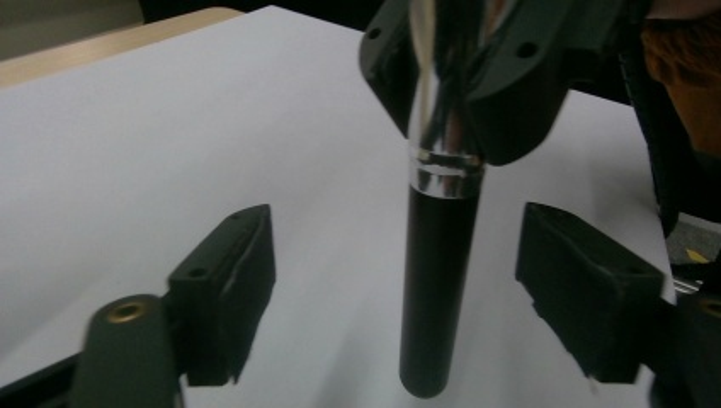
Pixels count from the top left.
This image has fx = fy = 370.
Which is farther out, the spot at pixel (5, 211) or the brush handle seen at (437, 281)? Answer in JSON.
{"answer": "spot at pixel (5, 211)"}
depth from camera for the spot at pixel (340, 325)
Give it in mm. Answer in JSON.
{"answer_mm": 180}
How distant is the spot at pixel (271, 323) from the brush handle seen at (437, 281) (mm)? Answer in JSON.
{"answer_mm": 110}
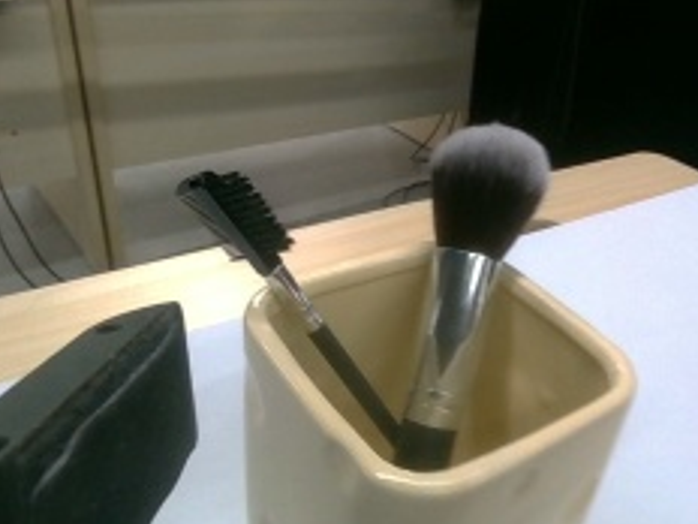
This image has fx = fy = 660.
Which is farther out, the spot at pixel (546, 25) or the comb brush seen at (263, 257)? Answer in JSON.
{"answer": "spot at pixel (546, 25)"}
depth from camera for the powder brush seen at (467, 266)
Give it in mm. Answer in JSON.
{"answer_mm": 181}
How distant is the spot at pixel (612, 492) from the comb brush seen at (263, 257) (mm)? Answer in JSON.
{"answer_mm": 187}
